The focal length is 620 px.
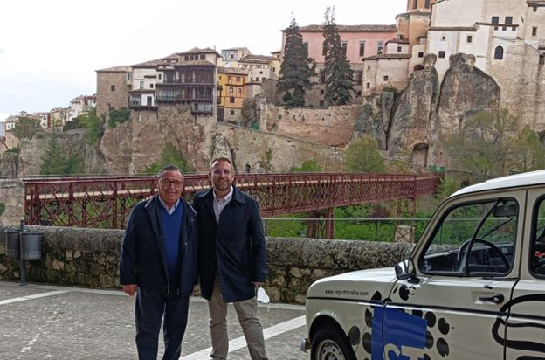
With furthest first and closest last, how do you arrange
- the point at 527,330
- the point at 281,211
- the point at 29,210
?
the point at 281,211, the point at 29,210, the point at 527,330

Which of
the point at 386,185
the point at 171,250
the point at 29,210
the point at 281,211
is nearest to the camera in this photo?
the point at 171,250

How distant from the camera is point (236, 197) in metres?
5.01

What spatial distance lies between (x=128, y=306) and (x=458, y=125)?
62.4m

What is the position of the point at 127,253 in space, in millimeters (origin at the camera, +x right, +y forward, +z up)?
(-1139, 4911, -586)

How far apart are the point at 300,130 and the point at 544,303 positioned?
73.1m

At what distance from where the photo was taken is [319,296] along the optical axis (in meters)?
4.52

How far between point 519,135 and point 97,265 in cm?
5550

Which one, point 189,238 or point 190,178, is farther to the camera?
point 190,178

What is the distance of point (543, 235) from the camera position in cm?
326

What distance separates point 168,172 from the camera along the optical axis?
4.97m

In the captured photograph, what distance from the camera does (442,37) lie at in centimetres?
6944

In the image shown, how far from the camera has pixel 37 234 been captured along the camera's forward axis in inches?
381

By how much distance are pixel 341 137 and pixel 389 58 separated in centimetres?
1089

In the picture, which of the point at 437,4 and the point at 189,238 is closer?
the point at 189,238

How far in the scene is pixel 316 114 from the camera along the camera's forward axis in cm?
7592

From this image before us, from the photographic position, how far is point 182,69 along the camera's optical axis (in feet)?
258

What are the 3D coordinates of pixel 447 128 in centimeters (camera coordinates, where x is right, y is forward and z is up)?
(1890, 6611, 560)

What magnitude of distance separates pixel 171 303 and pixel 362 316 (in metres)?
1.70

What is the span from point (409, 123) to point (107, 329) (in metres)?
63.9

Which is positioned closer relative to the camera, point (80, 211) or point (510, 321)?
point (510, 321)

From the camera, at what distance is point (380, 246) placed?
24.5 feet

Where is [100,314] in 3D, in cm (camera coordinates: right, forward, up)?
(-212, 764, -166)
